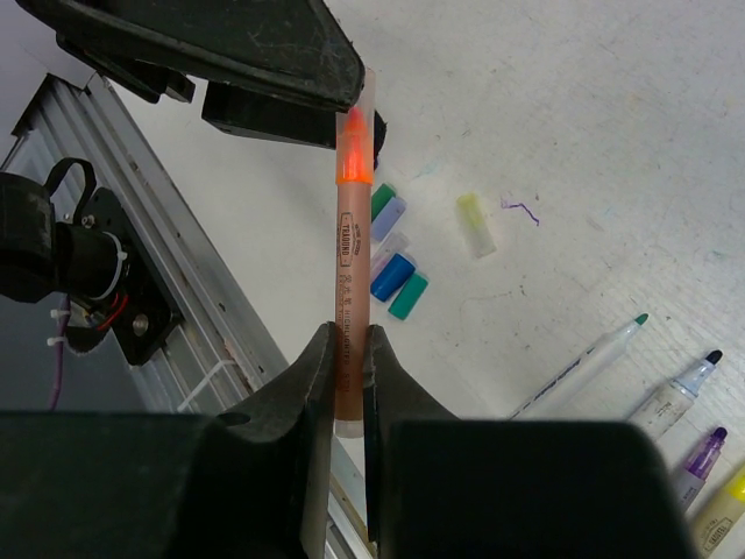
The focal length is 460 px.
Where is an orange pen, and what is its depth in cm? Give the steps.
Location: (355, 177)
Edges: (336, 253), (369, 254)
Apparent size = √((369 − 336)² + (254 − 253)²) = 33 px
True size ≈ 1.0 cm
Depth = focal length × true size ÷ apparent size = 460 × 1.0 ÷ 33 = 13.9 cm
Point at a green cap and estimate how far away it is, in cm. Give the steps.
Location: (412, 290)
Edges: (395, 316), (421, 276)
Apparent size = √((421 − 395)² + (316 − 276)²) = 48 px
True size ≈ 3.0 cm
Depth = focal length × true size ÷ apparent size = 460 × 3.0 ÷ 48 = 28.8 cm
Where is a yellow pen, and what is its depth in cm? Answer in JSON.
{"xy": [723, 511], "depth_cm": 20.3}
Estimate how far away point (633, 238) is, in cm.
24.6
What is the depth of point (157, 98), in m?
0.18
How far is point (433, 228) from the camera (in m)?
0.30
